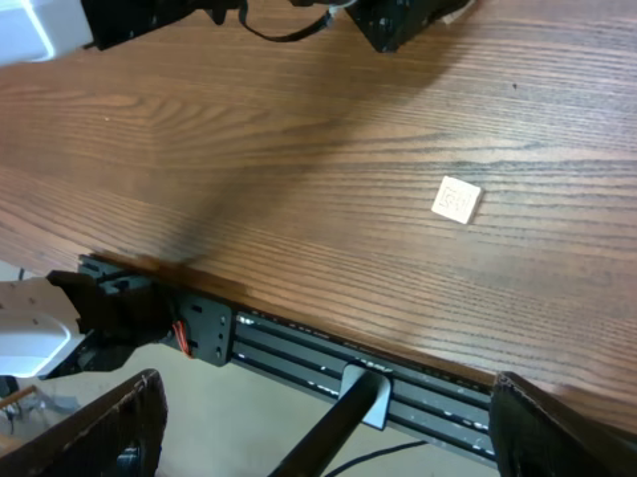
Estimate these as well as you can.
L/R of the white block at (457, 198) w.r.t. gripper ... right
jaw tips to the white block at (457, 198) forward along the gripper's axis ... 25.0 cm
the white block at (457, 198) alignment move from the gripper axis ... 10.2 cm to the right, then 4.2 cm down
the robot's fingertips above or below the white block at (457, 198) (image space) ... below
